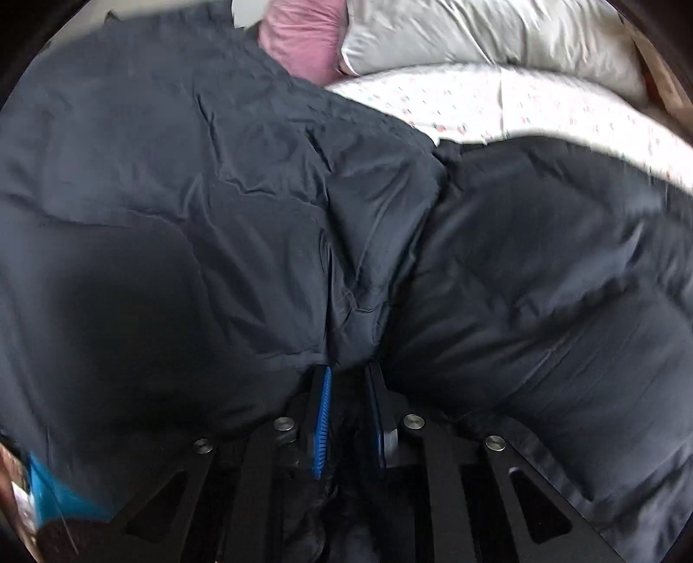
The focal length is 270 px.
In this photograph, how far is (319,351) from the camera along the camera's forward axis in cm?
10.4

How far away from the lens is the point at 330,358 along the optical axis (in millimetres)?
106

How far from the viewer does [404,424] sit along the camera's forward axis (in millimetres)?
70

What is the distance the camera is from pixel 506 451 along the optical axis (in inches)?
2.21

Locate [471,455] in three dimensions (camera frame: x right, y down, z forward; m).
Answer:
(0.034, 0.043, 0.059)

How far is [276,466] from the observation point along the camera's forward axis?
0.189 feet

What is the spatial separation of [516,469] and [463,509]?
0.022 m

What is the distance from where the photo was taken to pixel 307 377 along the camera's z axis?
9.9cm

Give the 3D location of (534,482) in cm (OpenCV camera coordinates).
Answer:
(4.7, 4.7, 4.3)

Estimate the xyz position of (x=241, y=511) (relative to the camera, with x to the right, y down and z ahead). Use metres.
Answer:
(-0.023, 0.044, 0.039)

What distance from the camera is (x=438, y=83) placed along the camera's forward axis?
0.236 metres

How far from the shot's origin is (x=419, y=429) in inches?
2.69

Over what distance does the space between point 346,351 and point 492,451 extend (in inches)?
2.63

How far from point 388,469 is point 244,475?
0.120 ft

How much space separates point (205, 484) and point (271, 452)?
21 mm

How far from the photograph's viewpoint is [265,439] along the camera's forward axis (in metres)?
0.065
